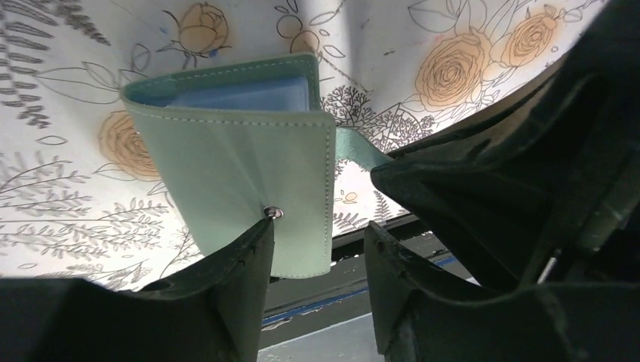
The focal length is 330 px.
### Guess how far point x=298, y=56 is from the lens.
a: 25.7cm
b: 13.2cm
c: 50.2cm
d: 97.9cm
b

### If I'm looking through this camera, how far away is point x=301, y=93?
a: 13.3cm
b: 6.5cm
a

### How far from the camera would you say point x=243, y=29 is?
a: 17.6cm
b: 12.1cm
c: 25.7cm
b

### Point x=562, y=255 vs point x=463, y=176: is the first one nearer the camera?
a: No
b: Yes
b

